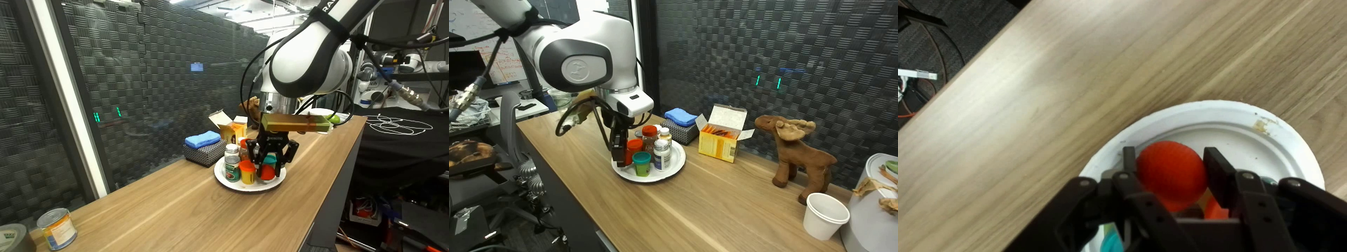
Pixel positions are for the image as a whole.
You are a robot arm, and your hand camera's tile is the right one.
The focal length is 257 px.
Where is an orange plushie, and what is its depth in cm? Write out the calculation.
Position in the image: (1171, 175)
Edges: (1147, 147), (1199, 198)
Size in pixels = sqrt((1199 - 1147)**2 + (198 - 147)**2) = 73 px
Physical size ~ 4.4 cm
Depth = focal length * physical size / size in pixels = 257 * 4.4 / 73 = 15.5 cm
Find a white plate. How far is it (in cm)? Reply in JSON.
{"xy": [1214, 112], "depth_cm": 17.9}
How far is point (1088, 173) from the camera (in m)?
0.181
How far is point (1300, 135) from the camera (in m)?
0.215
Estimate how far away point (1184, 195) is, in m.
0.147
